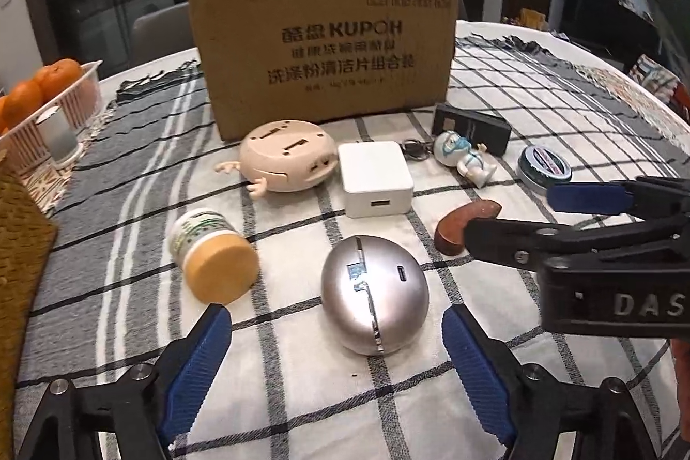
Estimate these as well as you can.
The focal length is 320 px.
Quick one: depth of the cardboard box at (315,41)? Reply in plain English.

The camera is separated from the cardboard box at (315,41) by 8.7 inches.

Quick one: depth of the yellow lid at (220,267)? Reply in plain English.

The camera is separated from the yellow lid at (220,267) by 5.8 inches.

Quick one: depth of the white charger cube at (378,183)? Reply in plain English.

The camera is separated from the white charger cube at (378,183) by 7.6 inches.

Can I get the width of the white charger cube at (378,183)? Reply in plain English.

For the white charger cube at (378,183), the width is 1.8 inches.

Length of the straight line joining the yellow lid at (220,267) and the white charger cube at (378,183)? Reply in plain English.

The distance from the yellow lid at (220,267) to the white charger cube at (378,183) is 4.2 inches.

